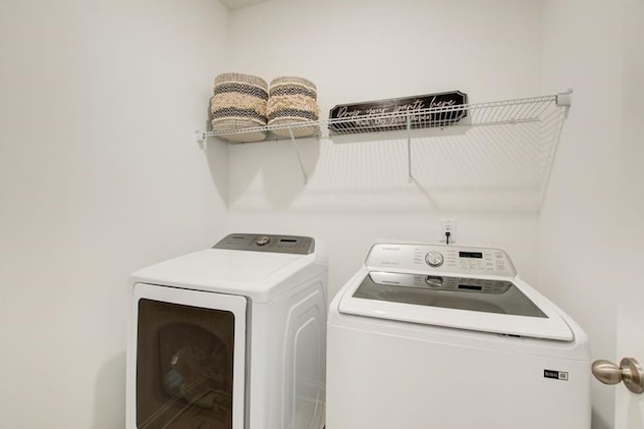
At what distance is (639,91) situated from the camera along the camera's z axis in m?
0.70

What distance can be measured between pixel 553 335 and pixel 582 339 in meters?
0.06

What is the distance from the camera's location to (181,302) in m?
1.02

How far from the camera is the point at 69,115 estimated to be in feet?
3.61

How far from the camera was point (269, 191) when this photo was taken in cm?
193

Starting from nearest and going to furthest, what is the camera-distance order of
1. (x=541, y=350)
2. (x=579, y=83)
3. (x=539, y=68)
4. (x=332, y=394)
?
(x=541, y=350)
(x=332, y=394)
(x=579, y=83)
(x=539, y=68)

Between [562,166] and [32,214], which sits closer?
[32,214]

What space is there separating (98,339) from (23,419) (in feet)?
0.97

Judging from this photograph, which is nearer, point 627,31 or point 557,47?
point 627,31

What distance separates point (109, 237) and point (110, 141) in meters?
0.43

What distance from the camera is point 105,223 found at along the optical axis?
123 centimetres

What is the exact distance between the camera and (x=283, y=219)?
6.21ft

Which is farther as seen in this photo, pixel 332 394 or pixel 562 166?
pixel 562 166

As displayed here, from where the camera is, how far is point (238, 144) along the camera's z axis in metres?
2.02

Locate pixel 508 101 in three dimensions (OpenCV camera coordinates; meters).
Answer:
(0.85, -0.51, 1.26)

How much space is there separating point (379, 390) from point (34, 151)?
1431 mm

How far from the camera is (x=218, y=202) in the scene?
1.95m

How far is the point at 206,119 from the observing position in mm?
1838

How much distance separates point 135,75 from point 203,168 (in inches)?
23.7

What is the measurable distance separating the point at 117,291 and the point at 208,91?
1322 millimetres

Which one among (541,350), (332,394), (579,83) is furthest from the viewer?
(579,83)

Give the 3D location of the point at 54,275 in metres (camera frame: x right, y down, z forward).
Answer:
(-1.02, 0.23, 1.07)

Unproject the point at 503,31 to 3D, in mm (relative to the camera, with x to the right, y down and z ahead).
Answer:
(968, -977, 1478)
